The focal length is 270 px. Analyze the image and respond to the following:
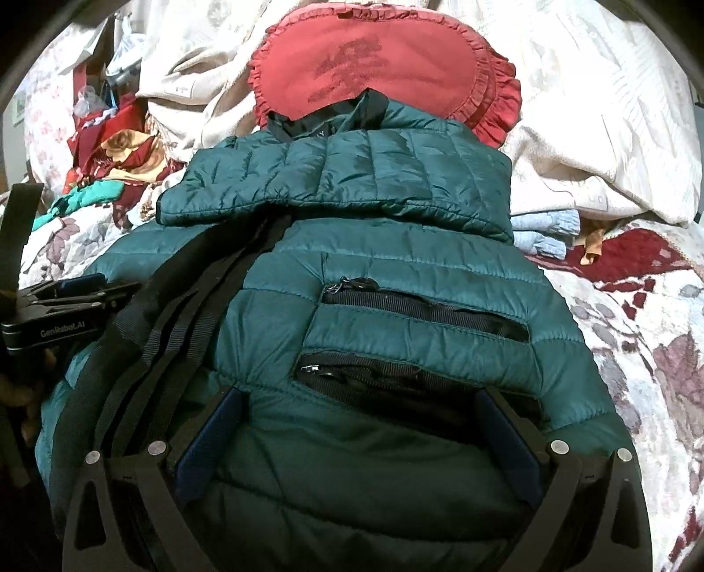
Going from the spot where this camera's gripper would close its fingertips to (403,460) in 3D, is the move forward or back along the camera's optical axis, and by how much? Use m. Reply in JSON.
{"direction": "back", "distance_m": 0.049}

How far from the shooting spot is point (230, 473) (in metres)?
0.074

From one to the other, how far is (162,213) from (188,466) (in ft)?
0.908

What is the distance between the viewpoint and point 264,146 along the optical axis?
0.917 ft

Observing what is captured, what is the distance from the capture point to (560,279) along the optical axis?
0.707 ft

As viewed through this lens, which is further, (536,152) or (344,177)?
(536,152)

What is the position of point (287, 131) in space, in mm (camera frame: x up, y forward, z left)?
(262, 328, 99)

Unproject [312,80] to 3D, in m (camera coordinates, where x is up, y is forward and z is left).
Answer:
(0.331, 0.284, 0.060)

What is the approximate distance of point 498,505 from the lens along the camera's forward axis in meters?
0.060

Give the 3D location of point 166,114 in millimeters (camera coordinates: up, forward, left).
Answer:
(521, 445, 500)

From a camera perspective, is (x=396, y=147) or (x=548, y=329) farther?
(x=396, y=147)

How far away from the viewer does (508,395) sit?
0.094m

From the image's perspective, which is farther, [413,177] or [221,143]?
[221,143]

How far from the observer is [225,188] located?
0.736ft

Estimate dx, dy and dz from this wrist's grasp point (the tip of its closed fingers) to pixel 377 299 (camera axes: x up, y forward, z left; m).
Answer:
(0.041, 0.000, -0.010)

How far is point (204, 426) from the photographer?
73 millimetres

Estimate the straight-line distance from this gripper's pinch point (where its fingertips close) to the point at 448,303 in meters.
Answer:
0.061

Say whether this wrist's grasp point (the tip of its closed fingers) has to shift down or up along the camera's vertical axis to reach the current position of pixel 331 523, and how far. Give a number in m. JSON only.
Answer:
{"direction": "down", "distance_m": 0.027}

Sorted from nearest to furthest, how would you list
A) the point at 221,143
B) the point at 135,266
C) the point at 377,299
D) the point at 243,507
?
1. the point at 243,507
2. the point at 377,299
3. the point at 135,266
4. the point at 221,143

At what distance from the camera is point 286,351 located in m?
0.106

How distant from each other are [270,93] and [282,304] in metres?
0.396

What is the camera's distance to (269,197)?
207 millimetres

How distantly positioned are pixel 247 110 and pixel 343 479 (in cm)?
57.2

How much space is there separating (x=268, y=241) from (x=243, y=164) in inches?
6.23

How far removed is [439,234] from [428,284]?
6.9 centimetres

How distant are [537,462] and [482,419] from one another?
0.035 metres

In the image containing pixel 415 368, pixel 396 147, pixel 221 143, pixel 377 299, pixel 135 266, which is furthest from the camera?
pixel 221 143
